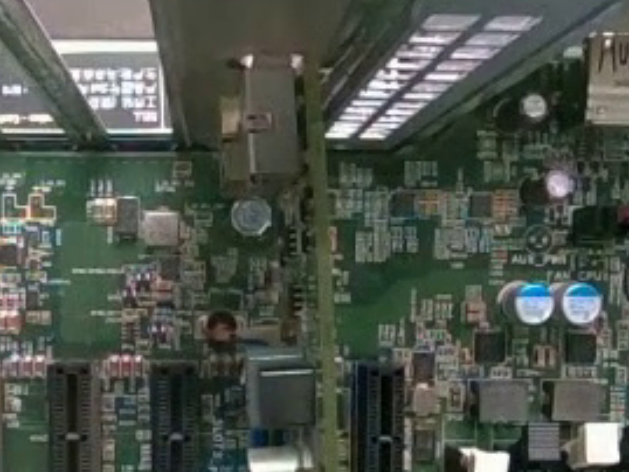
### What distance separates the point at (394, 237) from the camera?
192 mm.

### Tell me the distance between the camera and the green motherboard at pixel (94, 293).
183 mm.

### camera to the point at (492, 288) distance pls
194 mm.

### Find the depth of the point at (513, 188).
195 mm.

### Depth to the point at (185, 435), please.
180 mm.

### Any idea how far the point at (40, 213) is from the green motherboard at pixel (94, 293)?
19 mm.

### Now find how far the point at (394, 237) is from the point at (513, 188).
26 mm.

